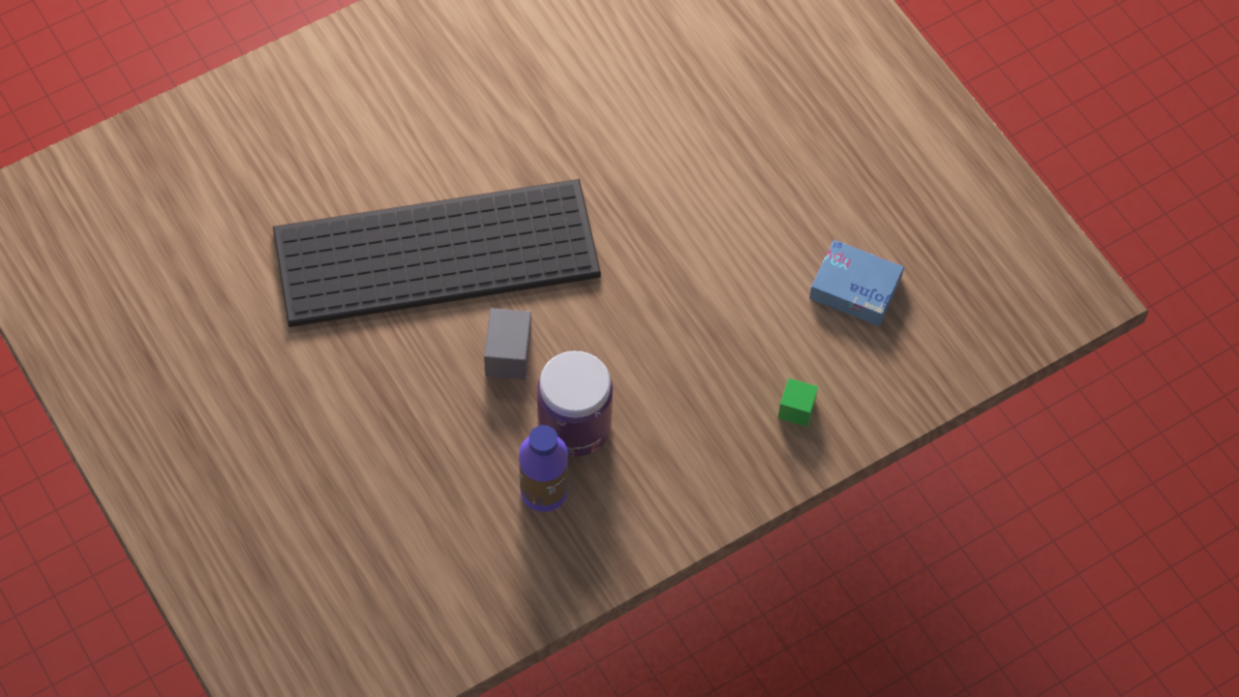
Question: What's the distance to the spot at (538,494) from the camera position (metres)? No need to be exact.
Answer: 2.7 m

Question: depth from camera for the block near (507,344)
In metres, please. No need to be exact.
Answer: 2.8 m

Question: Please tell me the depth of the keyboard near (435,253) as seen from the camera. In metres, please. No need to be exact.
Answer: 2.9 m

Question: How far away from the viewer does the bottle near (543,469) sit (metres)? No need to be exact.
Answer: 2.7 m

Question: How far away does the jar near (576,401) sit from the point where this was shot (metres)? No need to be exact.
Answer: 2.7 m

Question: In this picture, how far from the camera is the spot at (525,285) (metres)? No need to be exact.
Answer: 2.9 m

